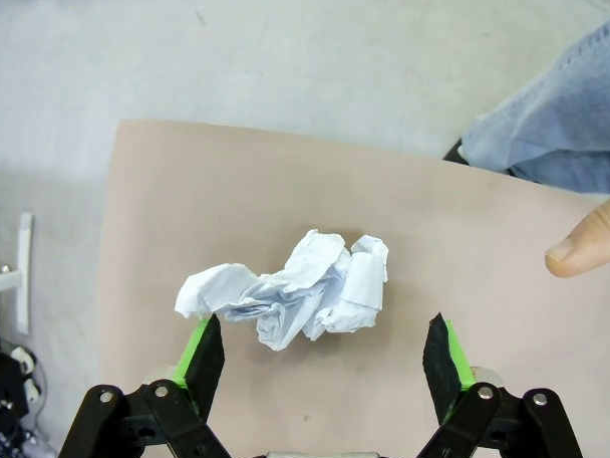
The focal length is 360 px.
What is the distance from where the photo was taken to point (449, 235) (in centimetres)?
17.2

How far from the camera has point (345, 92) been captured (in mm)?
1018

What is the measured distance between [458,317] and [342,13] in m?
1.10

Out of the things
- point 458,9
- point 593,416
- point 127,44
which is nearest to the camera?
point 593,416

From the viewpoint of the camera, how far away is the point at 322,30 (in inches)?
39.91

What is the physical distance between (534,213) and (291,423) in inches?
6.84

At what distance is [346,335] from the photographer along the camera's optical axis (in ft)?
0.58

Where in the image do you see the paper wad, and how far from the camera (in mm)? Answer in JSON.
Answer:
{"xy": [292, 288], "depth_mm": 154}

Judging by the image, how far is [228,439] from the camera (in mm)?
184

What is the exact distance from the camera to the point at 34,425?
118.0cm

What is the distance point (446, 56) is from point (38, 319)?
1.74m

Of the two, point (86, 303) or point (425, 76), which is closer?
point (425, 76)

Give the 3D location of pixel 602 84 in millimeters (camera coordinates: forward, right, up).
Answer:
(323, 376, 185)

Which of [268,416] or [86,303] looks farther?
[86,303]

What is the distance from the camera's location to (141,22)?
41.63 inches

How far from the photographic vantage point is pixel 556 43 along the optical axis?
94.4 centimetres

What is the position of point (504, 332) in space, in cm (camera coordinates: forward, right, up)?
(17.2, 10.8, -5.6)

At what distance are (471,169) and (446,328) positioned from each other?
3.53 inches
